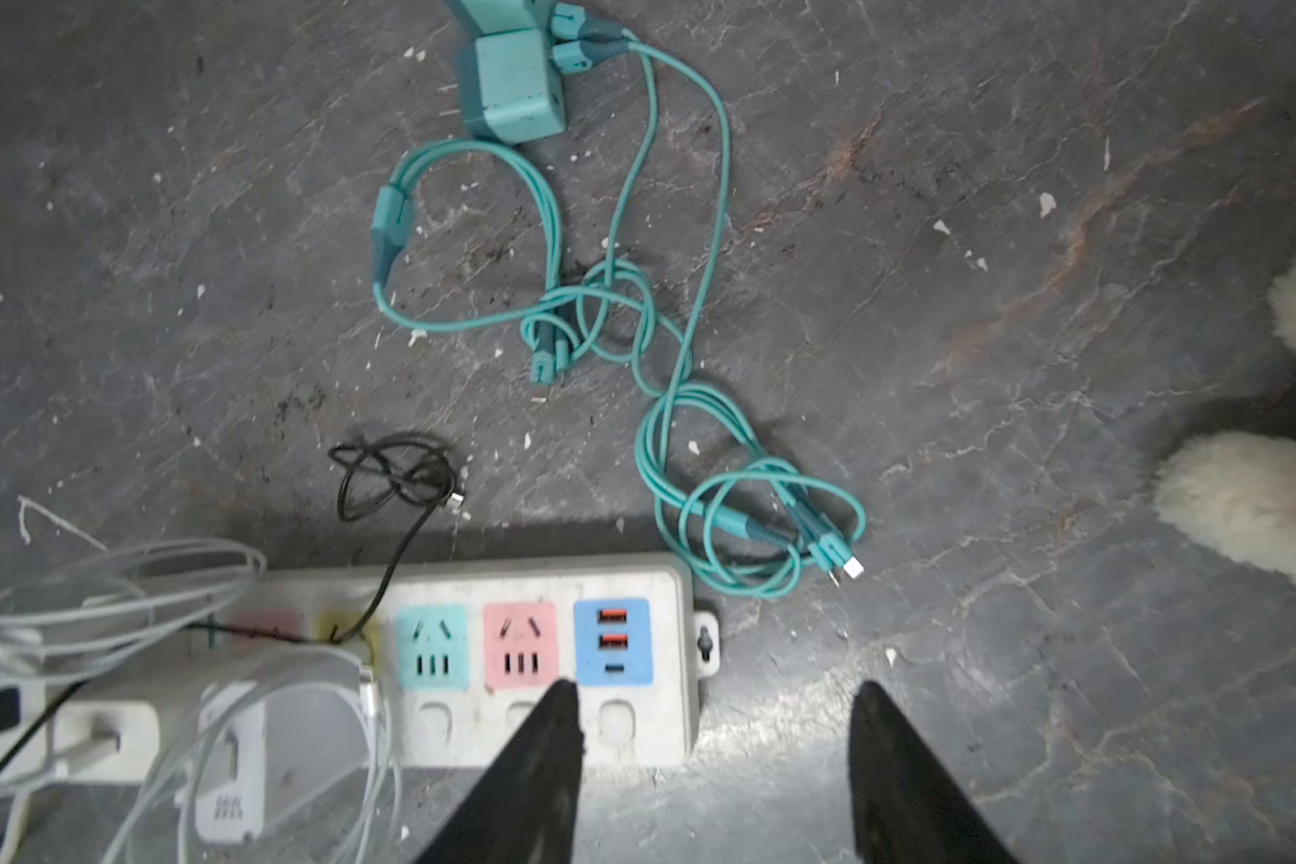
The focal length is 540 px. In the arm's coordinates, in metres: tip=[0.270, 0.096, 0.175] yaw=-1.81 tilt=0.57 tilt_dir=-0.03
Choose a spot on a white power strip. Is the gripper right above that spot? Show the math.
White power strip: pixel (555, 580)
Where the gripper would land: (757, 541)
Gap right in the picture: about -0.088 m
Gap up in the picture: about -0.013 m
Picture right, in the arm's axes = (cos(yaw), sin(yaw)) = (cos(-1.81), sin(-1.81)) = (-0.237, -0.972)
Picture up, in the arm's axes = (-sin(yaw), cos(yaw)) = (0.972, -0.237)
Move = gap right * picture right + gap up * picture up = -0.088 * (-0.237, -0.972) + (-0.013) * (0.972, -0.237) = (0.008, 0.089) m
Goal = tip + move = (0.270, 0.096) + (0.008, 0.089) = (0.278, 0.185) m
Distance to move = sqrt(0.008^2 + 0.089^2) = 0.089 m
Lined up (within 0.02 m)? 0.089 >= 0.02, so no
